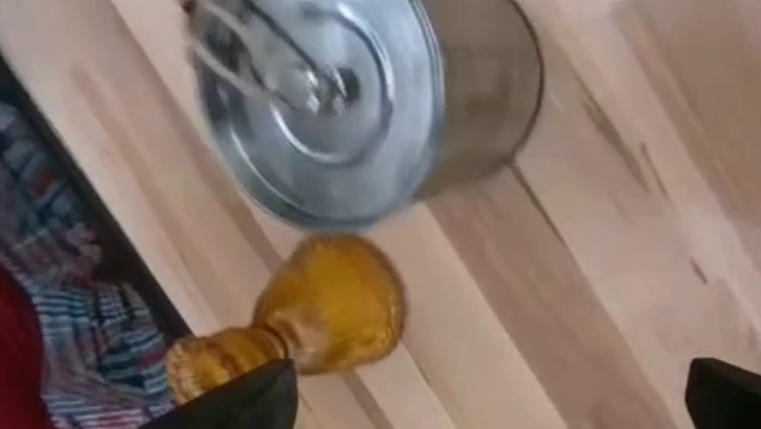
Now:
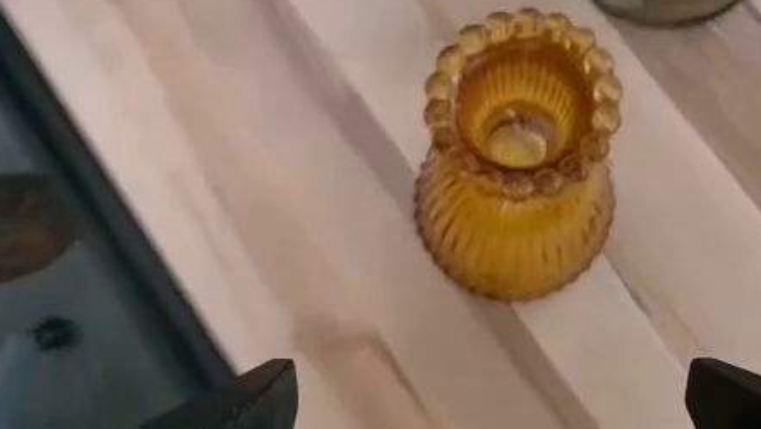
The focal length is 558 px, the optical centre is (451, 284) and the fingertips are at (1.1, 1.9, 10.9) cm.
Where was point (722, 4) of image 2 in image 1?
[488, 168]
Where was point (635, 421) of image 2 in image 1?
out of view
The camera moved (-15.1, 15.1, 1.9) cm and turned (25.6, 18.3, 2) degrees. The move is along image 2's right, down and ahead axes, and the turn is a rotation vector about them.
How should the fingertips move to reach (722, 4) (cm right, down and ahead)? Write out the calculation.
Same point in image 1: (488, 168)
Lens distortion: small
Without the rotation = (488, 168) rotated by (-25.6, -18.3, -2) degrees = (303, 426)
Disparity in y = 426 − 4 = 422 px
Pixels from centre = 426 − 284 = 142 px
Depth = (focal length × move down − pixels from centre × move ahead) / disparity = (558 × 15.1 − 142 × 1.9) / 422 = (8425.8 − 269.8) / 422 = 8156 / 422 = 19.3 cm
Right of the camera ≈ 9.5 cm
Down from the camera ≈ -9.8 cm
From the fingertips = (right, down, depth) − fingertips = (9.5, -9.8, 19.3) − (1.1, 1.9, 10.9) = (8.4, -11.7, 8.4) cm
Would the fingertips close on that exact spot? no
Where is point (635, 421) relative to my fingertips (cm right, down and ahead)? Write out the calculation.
Same point in image 1: out of view, so can't triangulate
Depth ≈ 18.6 cm
Right of the camera = (x − centre x) × depth / focal length = (635 − 451) × 18.6 / 558 = 6.1 cm
Down from the camera = (y − centre y) × depth / focal length = (421 − 284) × 18.6 / 558 = 4.6 cm
From the fingertips = (right, down, depth) − fingertips = (6.1, 4.6, 18.6) − (1.1, 1.9, 10.9) = (5.0, 2.7, 7.7) cm
Would the fingertips close on that exact spot? no
